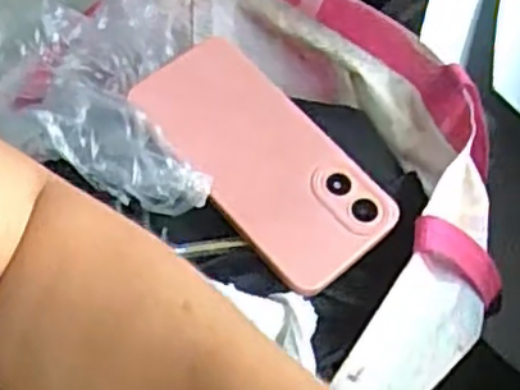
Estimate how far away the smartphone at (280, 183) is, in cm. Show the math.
Opposite edges: (171, 60), (354, 264)
True span across the line of sight ~ 15.9 cm
Span in pixels = sqrt((354 - 171)**2 + (264 - 60)**2) = 274 px
Focal length ~ 810 px
Distance from the camera = focal length * true span / span in pixels = 810 * 15.9 / 274 = 47.0 cm
